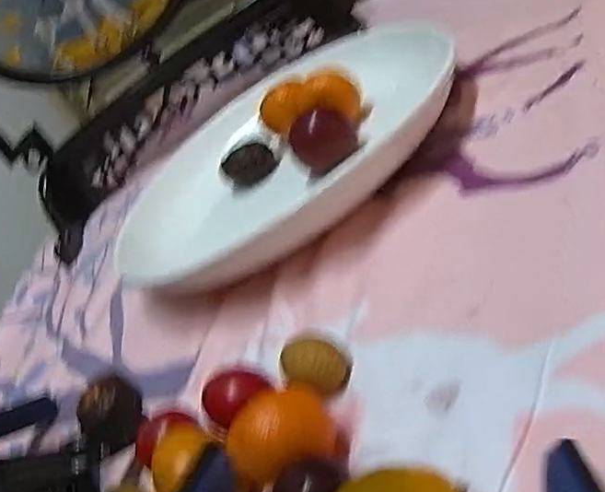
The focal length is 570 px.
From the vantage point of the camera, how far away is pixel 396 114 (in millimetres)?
338

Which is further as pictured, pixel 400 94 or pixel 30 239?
pixel 30 239

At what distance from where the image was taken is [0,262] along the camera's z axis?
1.348 m

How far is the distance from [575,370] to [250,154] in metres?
0.267

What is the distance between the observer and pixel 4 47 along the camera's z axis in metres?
0.512

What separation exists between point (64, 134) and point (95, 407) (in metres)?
1.503

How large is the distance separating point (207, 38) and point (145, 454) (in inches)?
17.17

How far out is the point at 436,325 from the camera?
0.667ft

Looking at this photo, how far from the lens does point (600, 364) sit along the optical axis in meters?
0.149

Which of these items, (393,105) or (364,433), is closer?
(364,433)

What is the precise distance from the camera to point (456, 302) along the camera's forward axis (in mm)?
206

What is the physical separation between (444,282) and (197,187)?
26.5 centimetres

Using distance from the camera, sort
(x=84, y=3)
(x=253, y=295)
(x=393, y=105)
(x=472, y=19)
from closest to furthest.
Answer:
(x=253, y=295), (x=393, y=105), (x=472, y=19), (x=84, y=3)

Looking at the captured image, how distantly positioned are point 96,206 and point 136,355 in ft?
1.151

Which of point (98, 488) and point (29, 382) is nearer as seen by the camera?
point (98, 488)

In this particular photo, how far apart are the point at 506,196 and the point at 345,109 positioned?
0.477ft

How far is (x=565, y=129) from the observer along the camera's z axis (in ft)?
0.791

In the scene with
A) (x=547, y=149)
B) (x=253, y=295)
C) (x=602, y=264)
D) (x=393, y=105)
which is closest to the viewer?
(x=602, y=264)

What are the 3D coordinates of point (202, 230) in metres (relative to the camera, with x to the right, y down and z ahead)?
(-0.069, -0.011, 0.383)

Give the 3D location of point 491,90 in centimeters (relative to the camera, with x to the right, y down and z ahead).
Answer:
(10.5, -9.1, 30.5)

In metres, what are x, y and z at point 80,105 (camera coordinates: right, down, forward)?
(-0.677, -0.429, 1.589)

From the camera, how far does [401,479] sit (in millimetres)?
132

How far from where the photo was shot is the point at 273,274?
29.4 cm
